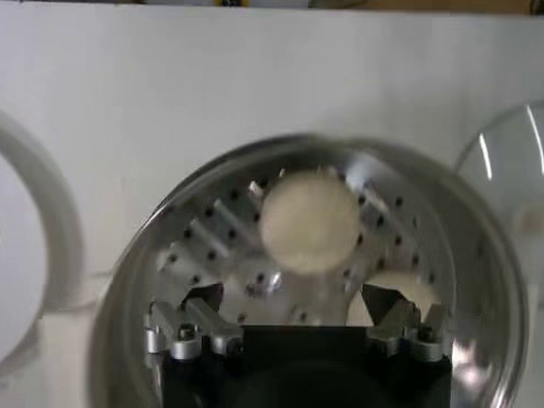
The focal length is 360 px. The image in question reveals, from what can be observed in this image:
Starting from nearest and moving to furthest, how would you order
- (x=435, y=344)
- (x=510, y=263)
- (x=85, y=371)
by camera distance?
(x=435, y=344), (x=85, y=371), (x=510, y=263)

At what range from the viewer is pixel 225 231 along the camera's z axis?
0.28 meters

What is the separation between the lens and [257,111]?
0.41 metres

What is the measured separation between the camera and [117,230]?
1.342 ft

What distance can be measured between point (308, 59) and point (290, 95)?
45 mm

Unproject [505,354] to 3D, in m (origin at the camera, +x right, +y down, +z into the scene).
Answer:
(0.175, 0.112, 0.266)

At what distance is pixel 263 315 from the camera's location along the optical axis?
298 mm

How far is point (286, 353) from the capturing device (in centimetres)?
14.9

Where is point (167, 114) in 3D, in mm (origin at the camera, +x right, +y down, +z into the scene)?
(-113, -97, 396)

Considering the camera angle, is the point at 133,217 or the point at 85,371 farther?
the point at 133,217

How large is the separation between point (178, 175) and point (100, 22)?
0.568 ft

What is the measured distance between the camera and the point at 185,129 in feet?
1.32

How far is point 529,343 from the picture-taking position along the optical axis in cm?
26.1

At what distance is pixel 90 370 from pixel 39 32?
33.2cm

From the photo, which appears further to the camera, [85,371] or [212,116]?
[212,116]

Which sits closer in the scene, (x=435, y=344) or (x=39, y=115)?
(x=435, y=344)

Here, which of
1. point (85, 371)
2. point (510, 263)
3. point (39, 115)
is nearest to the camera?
point (85, 371)

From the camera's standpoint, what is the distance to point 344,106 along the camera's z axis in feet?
1.39

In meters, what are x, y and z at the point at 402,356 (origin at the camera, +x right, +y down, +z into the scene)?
(0.054, 0.063, 0.148)

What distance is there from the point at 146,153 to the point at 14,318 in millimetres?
230

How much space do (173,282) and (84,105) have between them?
22.6 cm

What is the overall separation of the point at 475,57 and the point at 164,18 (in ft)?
1.21

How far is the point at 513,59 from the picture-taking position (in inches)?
17.57
